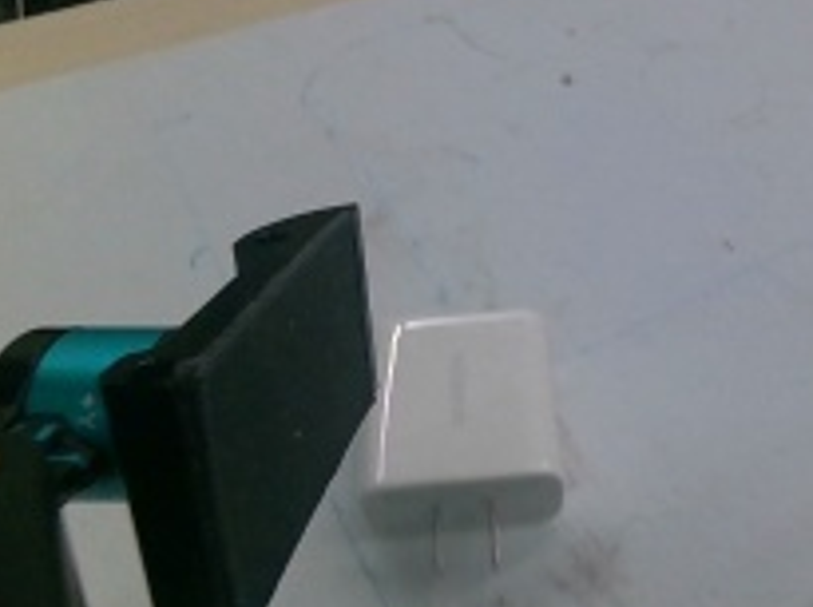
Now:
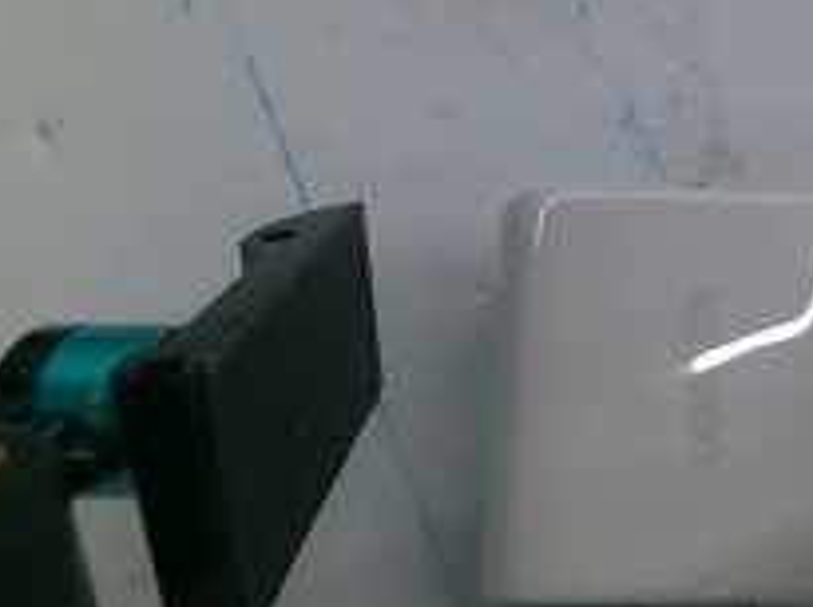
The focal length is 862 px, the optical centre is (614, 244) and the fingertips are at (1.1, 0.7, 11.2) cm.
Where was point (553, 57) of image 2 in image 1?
[400, 271]
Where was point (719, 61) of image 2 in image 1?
[492, 262]
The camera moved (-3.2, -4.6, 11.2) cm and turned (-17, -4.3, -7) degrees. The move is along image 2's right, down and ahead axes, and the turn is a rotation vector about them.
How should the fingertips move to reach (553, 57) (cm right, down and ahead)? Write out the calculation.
In image 1: (400, 271)
Lens distortion: small
Corrected for the turn = (400, 271) rotated by (17, 4.3, 7) degrees = (475, -12)
Parallax in x = 475 - 553 = -78 px
Pixels from centre = 475 - 614 = -139 px
Depth = (focal length * move right - pixels from centre * move ahead) / parallax = (862 * (-3.2) - (-139) * 11.2) / (-78) = (-2758.4 - (-1556.8)) / (-78) = -1201.6 / (-78) = 15.4 cm
Right of the camera = (x - centre x) * depth / focal length = (553 - 614) * 15.4 / 862 = -1.1 cm
Down from the camera = (y - centre y) * depth / focal length = (57 - 244) * 15.4 / 862 = -3.3 cm
From the fingertips = (right, down, depth) - fingertips = (-1.1, -3.3, 15.4) - (1.1, 0.7, 11.2) = (-2.2, -4.0, 4.2) cm
Between the fingers? no
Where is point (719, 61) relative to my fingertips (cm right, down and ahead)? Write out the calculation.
In image 1: (492, 262)
Lens distortion: small
Corrected for the turn = (492, 262) rotated by (17, 4.3, 7) degrees = (569, -10)
Parallax in x = 569 - 719 = -150 px
Pixels from centre = 569 - 614 = -45 px
Depth = (focal length * move right - pixels from centre * move ahead) / parallax = (862 * (-3.2) - (-45) * 11.2) / (-150) = (-2758.4 - (-504)) / (-150) = -2254.4 / (-150) = 15.0 cm
Right of the camera = (x - centre x) * depth / focal length = (719 - 614) * 15.0 / 862 = 1.8 cm
Down from the camera = (y - centre y) * depth / focal length = (61 - 244) * 15.0 / 862 = -3.2 cm
From the fingertips = (right, down, depth) - fingertips = (1.8, -3.2, 15.0) - (1.1, 0.7, 11.2) = (0.7, -3.9, 3.8) cm
Between the fingers? no
